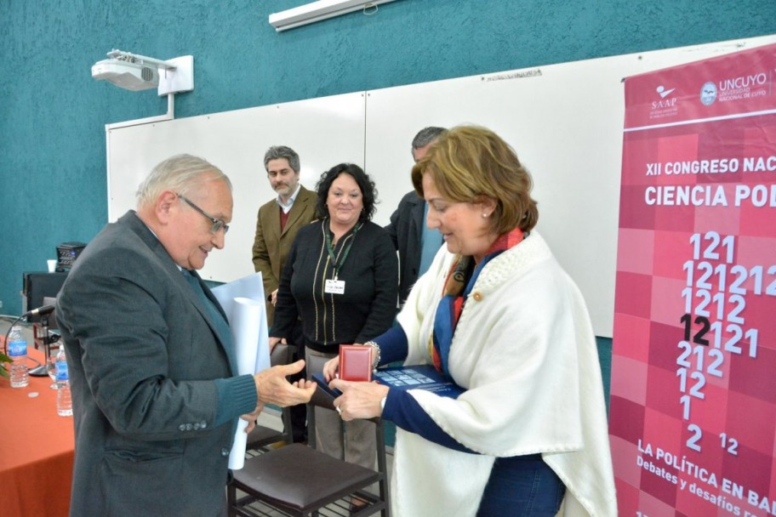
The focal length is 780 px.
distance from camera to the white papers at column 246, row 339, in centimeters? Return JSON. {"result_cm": 185.1}
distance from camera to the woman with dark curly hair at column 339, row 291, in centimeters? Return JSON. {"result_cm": 283.7}
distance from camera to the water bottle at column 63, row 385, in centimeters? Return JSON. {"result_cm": 238.0}
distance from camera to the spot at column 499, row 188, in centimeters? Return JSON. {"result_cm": 167.5}
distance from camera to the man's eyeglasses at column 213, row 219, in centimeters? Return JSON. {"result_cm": 176.4}
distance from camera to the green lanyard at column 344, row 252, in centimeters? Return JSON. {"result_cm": 288.2}
